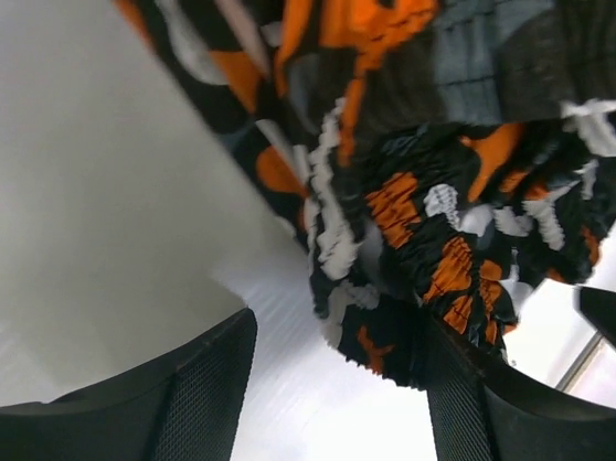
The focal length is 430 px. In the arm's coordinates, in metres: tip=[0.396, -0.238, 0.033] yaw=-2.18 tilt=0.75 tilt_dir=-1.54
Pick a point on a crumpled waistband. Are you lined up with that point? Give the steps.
Crumpled waistband: at (442, 232)
Going straight down, the gripper lands at: (335, 311)
Error right in the image ≈ 0.033 m
Error up in the image ≈ 0.026 m
Image right, in the arm's axes = (cos(yaw), sin(yaw)) = (cos(-2.18), sin(-2.18)) = (-0.572, -0.820)
Image up, in the arm's axes = (-sin(yaw), cos(yaw)) = (0.820, -0.572)
Move = error right × image right + error up × image up = 0.033 × (-0.572, -0.820) + 0.026 × (0.820, -0.572) = (0.002, -0.042) m
Target = tip + move = (0.396, -0.238) + (0.002, -0.042) = (0.398, -0.280) m
Length of the move = √(0.002² + (-0.042)²) = 0.042 m
Lined up (within 0.02 m)? 0.042 ≥ 0.02, so no
